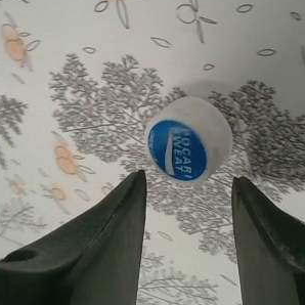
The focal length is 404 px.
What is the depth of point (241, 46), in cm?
13.2
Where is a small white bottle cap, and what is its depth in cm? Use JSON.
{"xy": [189, 140], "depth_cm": 13.4}
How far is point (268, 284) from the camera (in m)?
0.078
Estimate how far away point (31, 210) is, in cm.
23.5
